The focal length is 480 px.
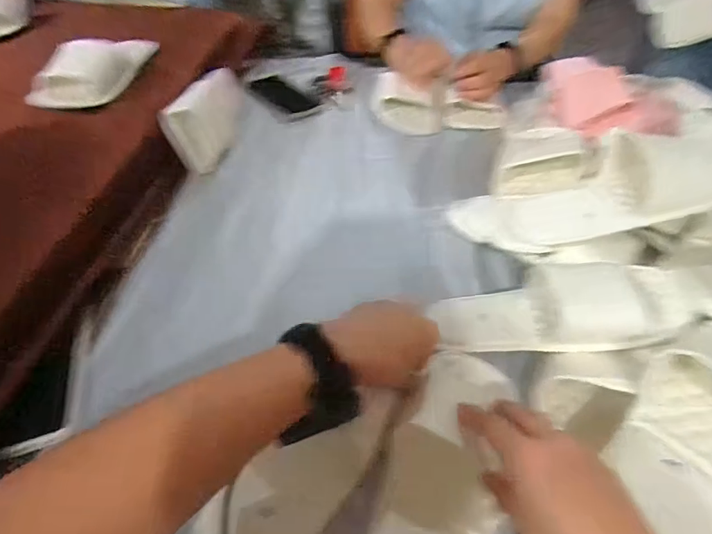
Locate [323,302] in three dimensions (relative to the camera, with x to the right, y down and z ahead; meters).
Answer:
(-0.040, 0.042, 0.574)

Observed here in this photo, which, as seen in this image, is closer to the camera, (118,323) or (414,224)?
(118,323)

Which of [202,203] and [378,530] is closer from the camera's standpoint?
[378,530]

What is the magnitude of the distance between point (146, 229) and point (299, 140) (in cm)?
28.8

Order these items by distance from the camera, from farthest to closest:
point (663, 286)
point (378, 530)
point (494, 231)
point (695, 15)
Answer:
point (695, 15) > point (494, 231) > point (663, 286) > point (378, 530)

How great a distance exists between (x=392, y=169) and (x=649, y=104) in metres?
0.389

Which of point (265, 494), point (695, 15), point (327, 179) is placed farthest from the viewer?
point (695, 15)

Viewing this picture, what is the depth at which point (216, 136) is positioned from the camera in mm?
672

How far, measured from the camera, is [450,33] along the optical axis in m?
0.992

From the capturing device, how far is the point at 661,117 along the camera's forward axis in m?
0.710

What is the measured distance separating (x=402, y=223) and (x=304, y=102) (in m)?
0.350

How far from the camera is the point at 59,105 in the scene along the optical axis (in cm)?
55.8

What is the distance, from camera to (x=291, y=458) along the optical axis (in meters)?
0.414

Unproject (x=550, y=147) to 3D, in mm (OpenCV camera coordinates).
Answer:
(237, -147, 599)

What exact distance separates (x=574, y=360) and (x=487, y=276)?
5.83 inches

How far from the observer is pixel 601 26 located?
1085mm

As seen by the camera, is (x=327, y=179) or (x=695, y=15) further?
(x=695, y=15)

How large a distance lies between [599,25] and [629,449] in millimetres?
1031

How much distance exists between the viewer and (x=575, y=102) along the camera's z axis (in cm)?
76.6

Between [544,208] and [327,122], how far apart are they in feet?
1.297

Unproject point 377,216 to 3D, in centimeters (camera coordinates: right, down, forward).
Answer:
(2.7, -6.8, 64.2)

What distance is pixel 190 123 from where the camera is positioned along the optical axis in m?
0.613

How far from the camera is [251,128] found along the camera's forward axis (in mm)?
760
